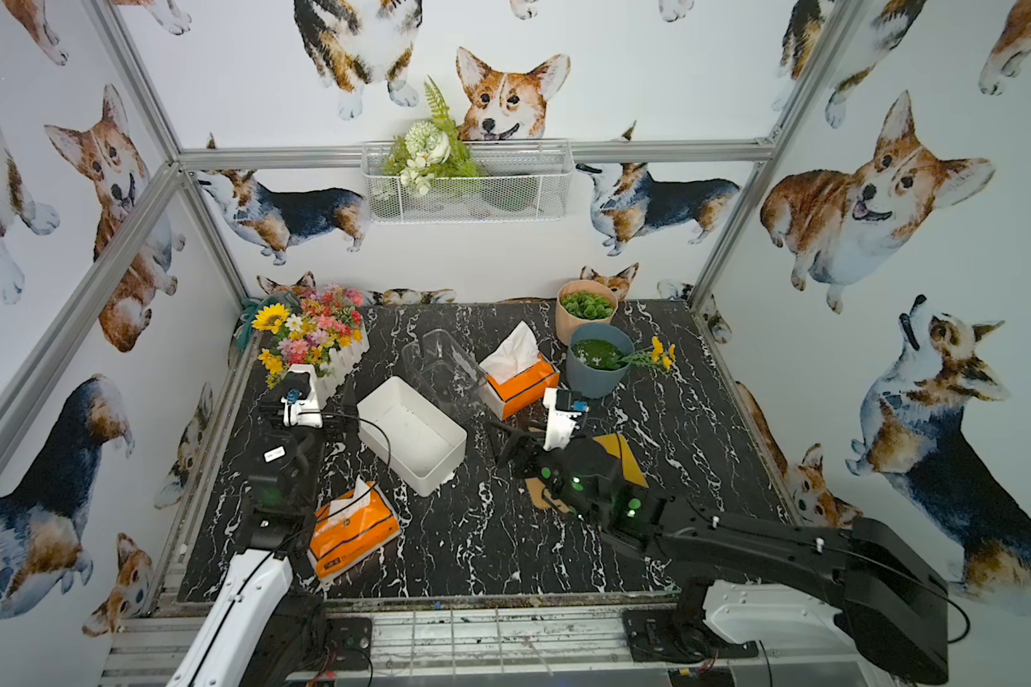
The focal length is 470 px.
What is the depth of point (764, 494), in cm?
91.3
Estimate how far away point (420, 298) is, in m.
1.268
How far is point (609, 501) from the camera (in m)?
0.594
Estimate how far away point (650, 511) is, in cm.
59.1
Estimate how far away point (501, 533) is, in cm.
86.9
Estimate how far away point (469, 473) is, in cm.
94.3
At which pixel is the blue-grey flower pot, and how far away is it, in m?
(599, 356), 1.037 m
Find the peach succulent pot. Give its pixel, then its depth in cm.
(578, 303), 106.8 cm
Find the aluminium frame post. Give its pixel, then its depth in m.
(724, 259), 1.139 m
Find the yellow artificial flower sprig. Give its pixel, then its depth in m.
(659, 355), 0.934 m
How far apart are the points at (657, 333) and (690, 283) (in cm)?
18.2
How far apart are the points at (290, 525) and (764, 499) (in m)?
0.861
